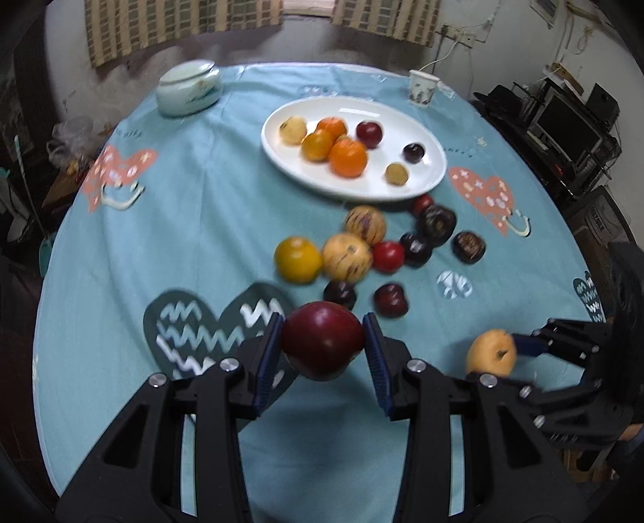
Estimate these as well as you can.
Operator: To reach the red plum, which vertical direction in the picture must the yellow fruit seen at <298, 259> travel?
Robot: up
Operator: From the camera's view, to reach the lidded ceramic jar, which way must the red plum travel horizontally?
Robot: left
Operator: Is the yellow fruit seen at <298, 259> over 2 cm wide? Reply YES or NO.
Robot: YES
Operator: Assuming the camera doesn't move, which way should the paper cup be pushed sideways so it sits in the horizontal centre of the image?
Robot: left
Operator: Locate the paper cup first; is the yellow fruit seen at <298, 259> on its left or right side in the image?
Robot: left
